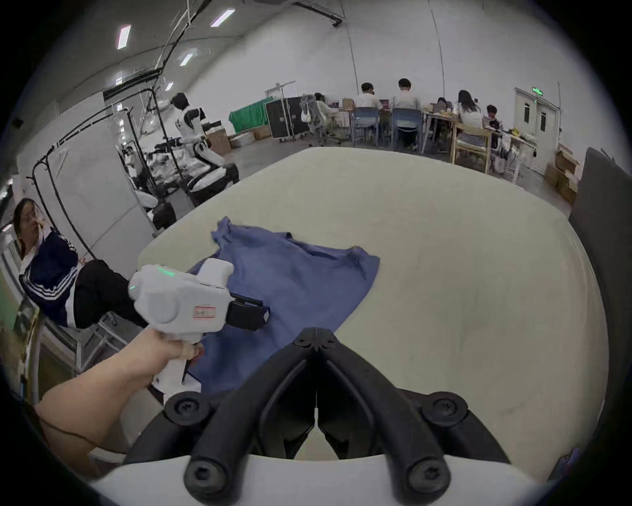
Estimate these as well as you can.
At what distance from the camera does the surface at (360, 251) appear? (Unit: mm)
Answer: 416 mm
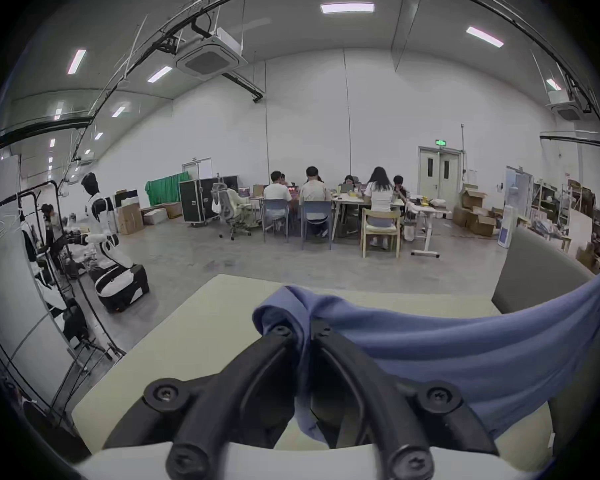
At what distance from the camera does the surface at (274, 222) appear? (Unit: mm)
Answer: 3644 mm
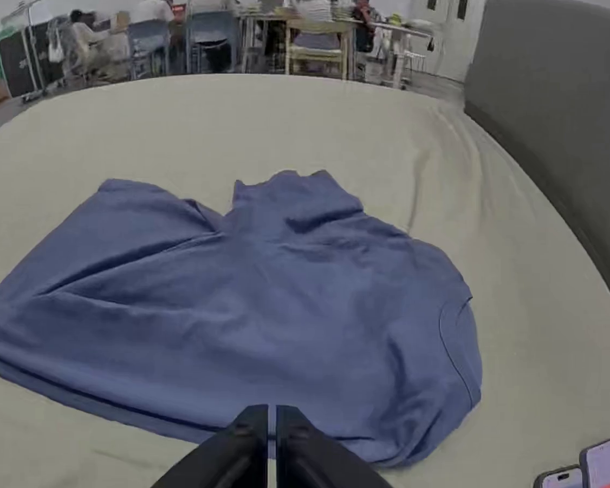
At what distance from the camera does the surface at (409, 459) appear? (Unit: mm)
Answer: 204 mm
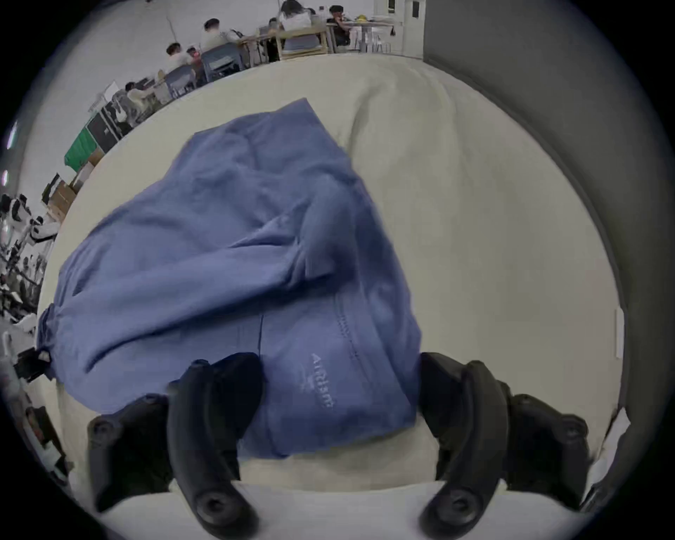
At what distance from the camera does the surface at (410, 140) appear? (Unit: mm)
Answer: 171 mm
